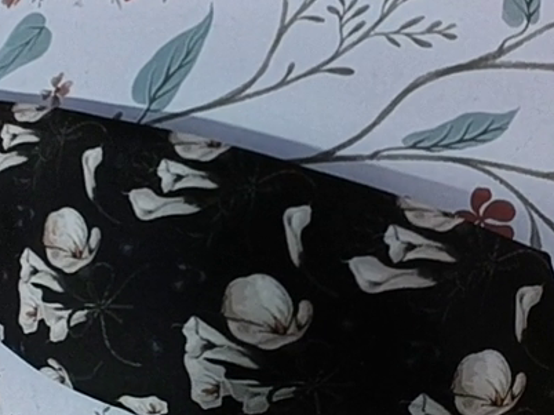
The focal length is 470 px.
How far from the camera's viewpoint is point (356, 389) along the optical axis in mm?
97

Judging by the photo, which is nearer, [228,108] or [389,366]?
[389,366]

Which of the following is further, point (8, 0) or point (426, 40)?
point (8, 0)

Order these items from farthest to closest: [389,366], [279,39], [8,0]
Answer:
1. [8,0]
2. [279,39]
3. [389,366]

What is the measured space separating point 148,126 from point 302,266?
0.052 meters

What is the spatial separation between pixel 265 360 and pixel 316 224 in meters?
0.032

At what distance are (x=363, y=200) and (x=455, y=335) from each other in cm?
3.6

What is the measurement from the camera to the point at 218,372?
0.331ft

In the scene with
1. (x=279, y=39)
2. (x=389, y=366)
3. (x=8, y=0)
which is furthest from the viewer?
(x=8, y=0)

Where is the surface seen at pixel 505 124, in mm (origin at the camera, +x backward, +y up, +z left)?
(-104, 21, -55)

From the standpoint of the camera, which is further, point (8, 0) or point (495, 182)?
point (8, 0)

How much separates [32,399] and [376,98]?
0.133 metres

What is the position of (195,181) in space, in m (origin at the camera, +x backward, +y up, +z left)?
(-0.107, 0.006, 0.019)

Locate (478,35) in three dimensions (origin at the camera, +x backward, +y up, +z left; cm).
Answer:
(-10.7, 4.5, -5.0)

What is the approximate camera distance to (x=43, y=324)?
4.39 inches

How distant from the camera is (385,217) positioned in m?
0.099

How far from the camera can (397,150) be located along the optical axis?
0.109 metres

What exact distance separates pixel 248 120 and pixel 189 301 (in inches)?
1.84

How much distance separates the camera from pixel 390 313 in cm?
9.7

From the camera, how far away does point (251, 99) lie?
4.62 inches

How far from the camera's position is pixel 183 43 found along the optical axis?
0.122 metres

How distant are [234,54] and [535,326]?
99 millimetres

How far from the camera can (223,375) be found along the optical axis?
0.331ft
